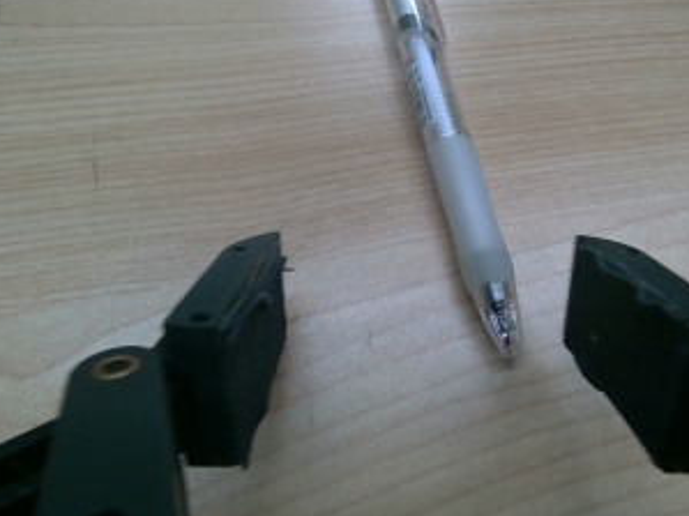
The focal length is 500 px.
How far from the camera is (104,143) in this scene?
0.132 metres

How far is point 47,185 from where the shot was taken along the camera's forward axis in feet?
0.418

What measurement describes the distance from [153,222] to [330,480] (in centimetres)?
7.2

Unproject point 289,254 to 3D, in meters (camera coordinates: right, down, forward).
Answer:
(-0.013, -0.001, 0.120)

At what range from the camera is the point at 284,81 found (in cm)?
14.1

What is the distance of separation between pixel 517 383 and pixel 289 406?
50mm

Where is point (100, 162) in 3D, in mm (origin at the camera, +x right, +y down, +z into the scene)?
(-61, -24, 130)

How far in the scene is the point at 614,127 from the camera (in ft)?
0.446

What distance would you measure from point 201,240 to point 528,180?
0.276 ft

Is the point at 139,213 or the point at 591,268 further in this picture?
the point at 139,213

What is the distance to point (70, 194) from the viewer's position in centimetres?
12.6

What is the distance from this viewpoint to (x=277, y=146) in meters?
0.132

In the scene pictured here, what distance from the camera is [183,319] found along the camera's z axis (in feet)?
0.227

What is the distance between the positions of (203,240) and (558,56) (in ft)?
0.379

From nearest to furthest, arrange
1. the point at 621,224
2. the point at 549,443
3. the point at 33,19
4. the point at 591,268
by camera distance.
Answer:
the point at 591,268
the point at 549,443
the point at 621,224
the point at 33,19

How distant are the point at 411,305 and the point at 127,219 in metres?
0.071

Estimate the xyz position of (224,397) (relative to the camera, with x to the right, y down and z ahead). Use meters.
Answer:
(-0.016, 0.019, 0.070)

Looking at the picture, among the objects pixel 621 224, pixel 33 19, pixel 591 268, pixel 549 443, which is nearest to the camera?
pixel 591 268

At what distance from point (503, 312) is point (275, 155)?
0.228 feet

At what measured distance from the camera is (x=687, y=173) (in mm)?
130

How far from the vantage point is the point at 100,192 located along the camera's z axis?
127 millimetres

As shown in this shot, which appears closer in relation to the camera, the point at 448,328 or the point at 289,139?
the point at 448,328

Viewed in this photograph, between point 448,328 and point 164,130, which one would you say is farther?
point 164,130
